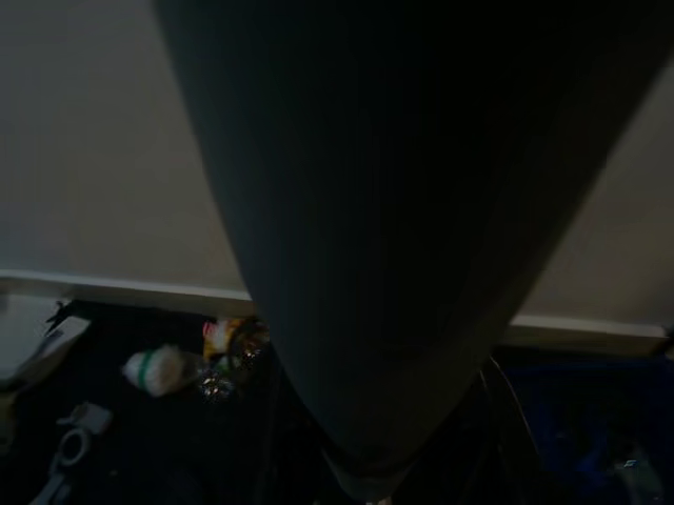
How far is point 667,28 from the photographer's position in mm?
40

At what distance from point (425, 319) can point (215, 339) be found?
82.0 cm

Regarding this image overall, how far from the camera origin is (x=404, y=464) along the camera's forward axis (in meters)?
0.074

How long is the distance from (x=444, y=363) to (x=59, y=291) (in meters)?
1.069

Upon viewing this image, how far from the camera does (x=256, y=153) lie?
4.7 cm

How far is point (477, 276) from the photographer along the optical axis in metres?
0.048

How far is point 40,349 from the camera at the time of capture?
2.752 feet

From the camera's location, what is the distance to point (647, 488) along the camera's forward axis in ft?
2.073

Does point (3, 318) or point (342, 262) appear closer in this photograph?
point (342, 262)

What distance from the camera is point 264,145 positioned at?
47 millimetres

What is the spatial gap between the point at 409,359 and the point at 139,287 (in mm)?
897

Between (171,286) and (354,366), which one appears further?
(171,286)

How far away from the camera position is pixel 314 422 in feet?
0.209

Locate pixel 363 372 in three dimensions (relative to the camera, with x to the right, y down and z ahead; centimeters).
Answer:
(0.3, 1.6, 5.6)

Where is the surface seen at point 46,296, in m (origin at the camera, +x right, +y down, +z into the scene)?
(-0.658, 0.096, 0.950)

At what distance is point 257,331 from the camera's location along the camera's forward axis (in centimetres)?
79.8

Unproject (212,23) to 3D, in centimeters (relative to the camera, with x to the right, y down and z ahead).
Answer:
(-2.1, -3.8, 7.0)

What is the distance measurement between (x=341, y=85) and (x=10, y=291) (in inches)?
46.96

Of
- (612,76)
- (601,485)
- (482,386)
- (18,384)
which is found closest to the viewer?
(612,76)

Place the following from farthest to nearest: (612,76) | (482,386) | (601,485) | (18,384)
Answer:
(18,384) → (601,485) → (482,386) → (612,76)

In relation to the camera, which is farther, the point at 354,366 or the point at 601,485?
the point at 601,485

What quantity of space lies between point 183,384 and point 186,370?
25 millimetres
